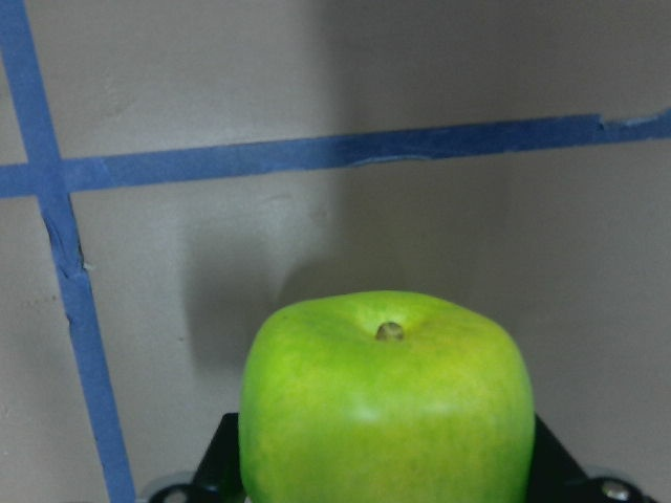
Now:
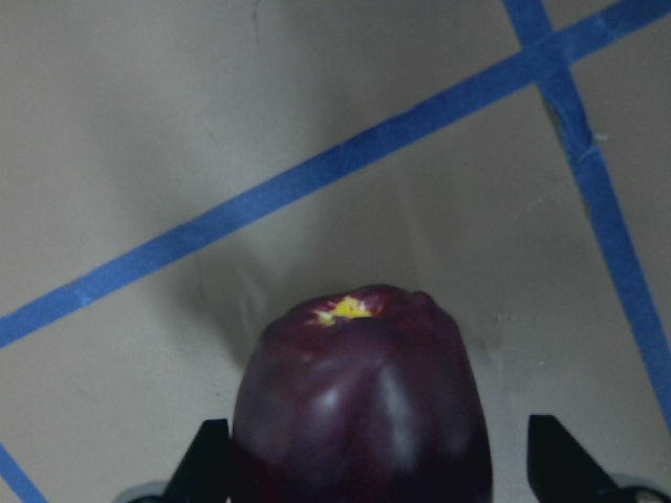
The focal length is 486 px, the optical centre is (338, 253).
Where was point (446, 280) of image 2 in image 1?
out of view
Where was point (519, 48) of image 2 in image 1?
[26, 160]
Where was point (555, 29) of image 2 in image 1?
[62, 157]
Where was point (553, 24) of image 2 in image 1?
[60, 152]
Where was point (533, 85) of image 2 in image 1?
[33, 198]
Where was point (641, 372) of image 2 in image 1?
[101, 489]
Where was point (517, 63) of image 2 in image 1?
[21, 173]
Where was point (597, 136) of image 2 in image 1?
[86, 265]
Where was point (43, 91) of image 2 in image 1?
out of view
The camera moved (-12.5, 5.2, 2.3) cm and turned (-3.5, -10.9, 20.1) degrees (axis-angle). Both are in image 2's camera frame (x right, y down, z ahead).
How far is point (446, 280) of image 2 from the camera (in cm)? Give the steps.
Match in image 1: out of view, so can't triangulate
Estimated depth ~ 16.3 cm
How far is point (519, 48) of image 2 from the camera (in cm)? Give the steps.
Match in image 1: (26, 160)
Lens distortion: small
With the camera's turn undone = (26, 160) rotated by (3.5, 10.9, -20.1) degrees = (125, 228)
Disparity in x = 125 - 519 = -394 px
Pixels from centre = 125 - 338 = -213 px
Depth = (focal length * move right - pixels from centre * move ahead) / disparity = (486 * (-12.5) - (-213) * 2.3) / (-394) = (-6075 - (-489.9)) / (-394) = -5585.1 / (-394) = 14.2 cm
